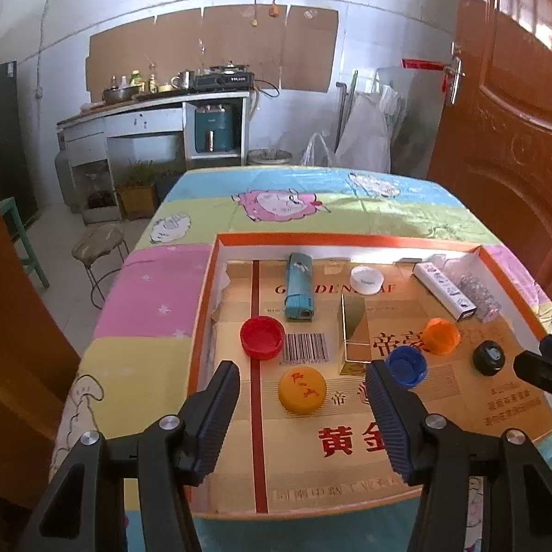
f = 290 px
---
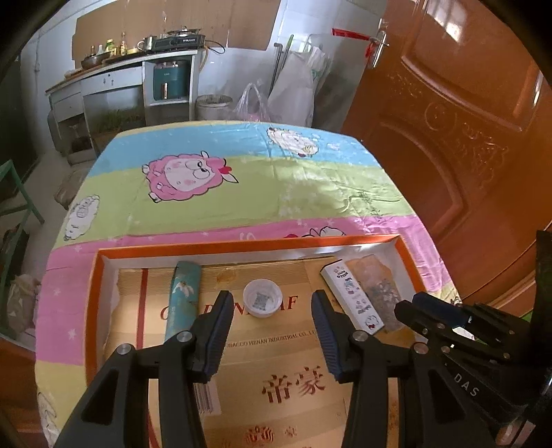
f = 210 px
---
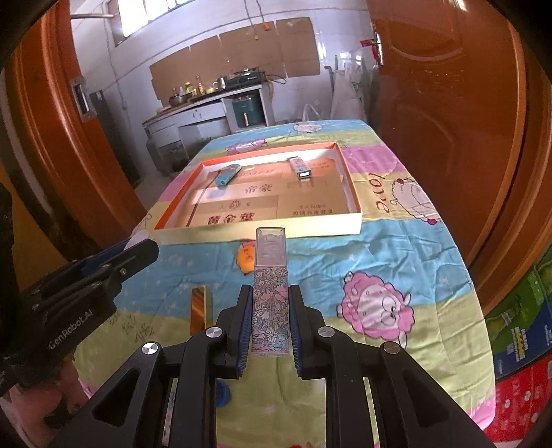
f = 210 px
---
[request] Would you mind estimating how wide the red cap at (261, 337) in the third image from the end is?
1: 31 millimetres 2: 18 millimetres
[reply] 1
